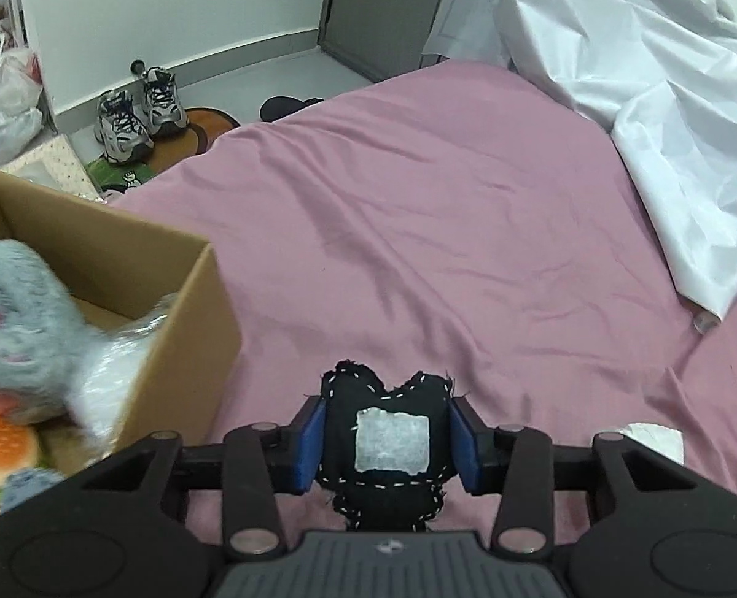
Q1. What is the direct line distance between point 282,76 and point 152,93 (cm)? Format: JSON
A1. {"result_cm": 43.9}

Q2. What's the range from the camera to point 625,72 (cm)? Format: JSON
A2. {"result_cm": 45.5}

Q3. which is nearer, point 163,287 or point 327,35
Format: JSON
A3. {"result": "point 163,287"}

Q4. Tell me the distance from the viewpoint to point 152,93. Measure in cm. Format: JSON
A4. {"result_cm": 93.6}

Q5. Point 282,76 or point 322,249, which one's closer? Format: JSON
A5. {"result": "point 322,249"}

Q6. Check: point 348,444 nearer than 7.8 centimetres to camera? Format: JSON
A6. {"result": false}

